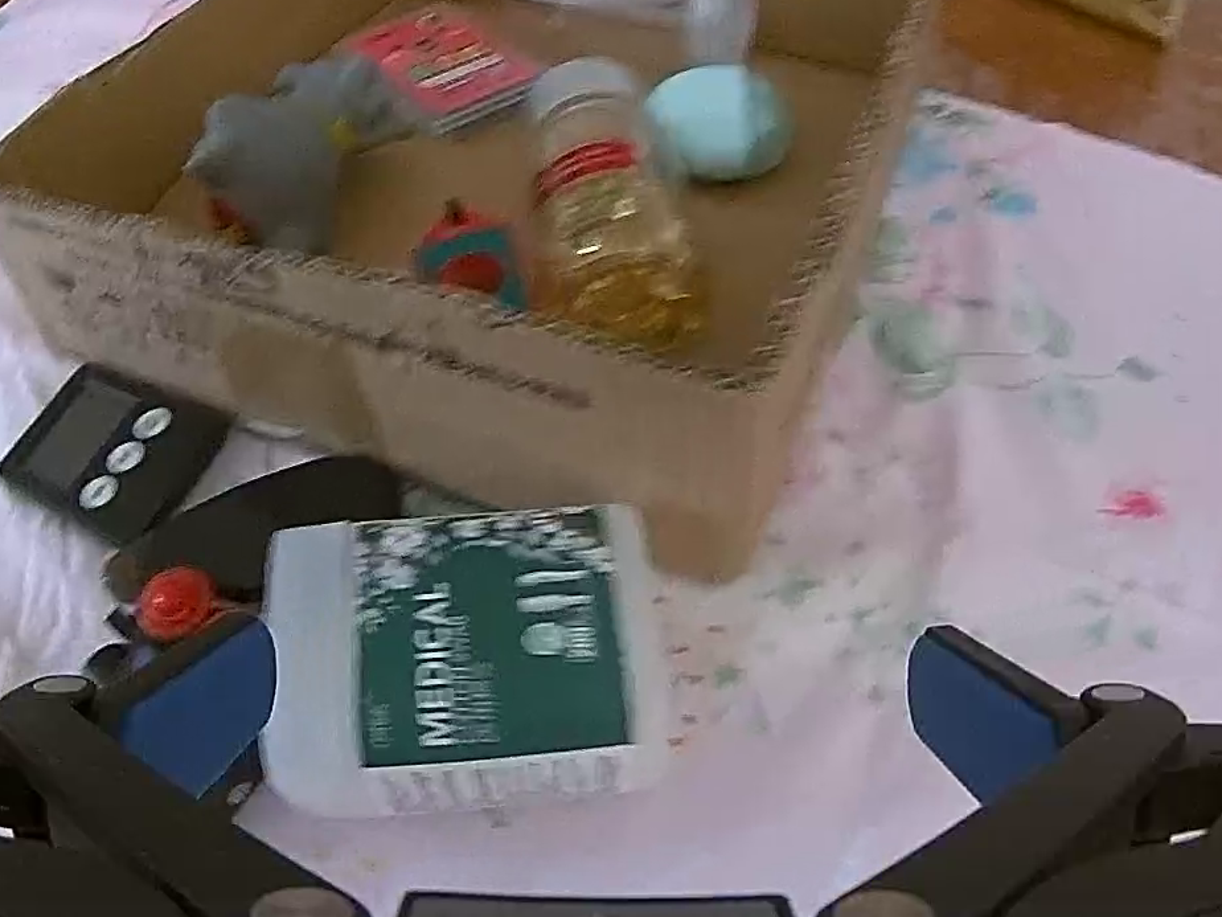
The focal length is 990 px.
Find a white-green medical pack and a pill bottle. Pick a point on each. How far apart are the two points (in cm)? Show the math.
White-green medical pack: pixel (484, 659), depth ≈ 19.2 cm
Pill bottle: pixel (616, 209), depth ≈ 24.9 cm
Gap across the image ≈ 10.4 cm
Depth gap = 24.9 - 19.2 = 5.7 cm
Distance = √(gap across the image² + depth gap²) = √(10.4² + 5.7²) = 11.9 cm
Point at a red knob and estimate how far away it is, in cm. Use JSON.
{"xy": [193, 593], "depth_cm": 22.0}
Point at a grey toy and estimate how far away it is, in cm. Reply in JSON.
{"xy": [273, 156], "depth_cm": 28.2}
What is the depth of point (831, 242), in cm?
21.5
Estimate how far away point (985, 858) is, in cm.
6.2
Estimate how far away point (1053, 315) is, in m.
0.300
